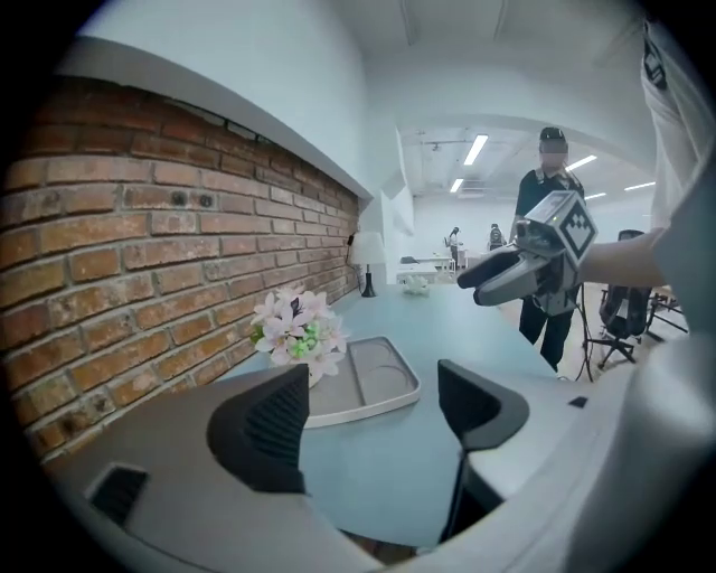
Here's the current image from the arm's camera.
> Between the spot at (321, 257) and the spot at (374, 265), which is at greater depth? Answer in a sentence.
Of the two, the spot at (321, 257) and the spot at (374, 265), the farther is the spot at (374, 265).
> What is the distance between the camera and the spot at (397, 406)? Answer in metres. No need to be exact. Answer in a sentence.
The distance between the camera and the spot at (397, 406) comes out to 0.25 m.
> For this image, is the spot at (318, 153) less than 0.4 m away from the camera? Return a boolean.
False
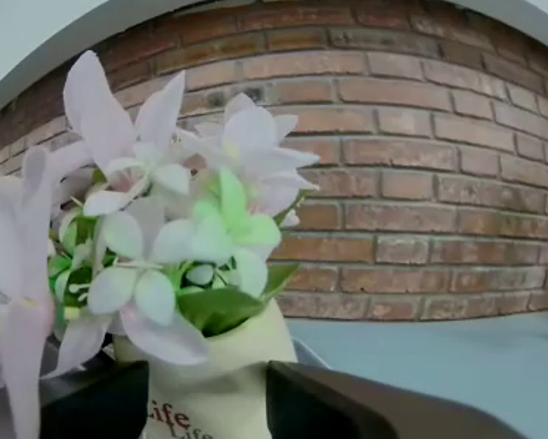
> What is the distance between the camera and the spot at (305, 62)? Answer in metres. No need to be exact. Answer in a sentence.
The distance between the camera and the spot at (305, 62) comes out to 0.40 m.
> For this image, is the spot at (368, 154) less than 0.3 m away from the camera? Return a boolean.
False
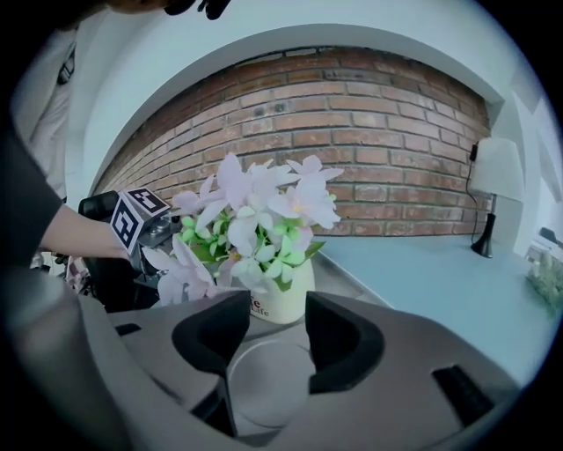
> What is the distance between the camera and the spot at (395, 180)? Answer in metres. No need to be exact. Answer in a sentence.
The distance between the camera and the spot at (395, 180) comes out to 0.33 m.
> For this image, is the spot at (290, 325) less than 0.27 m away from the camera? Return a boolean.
True
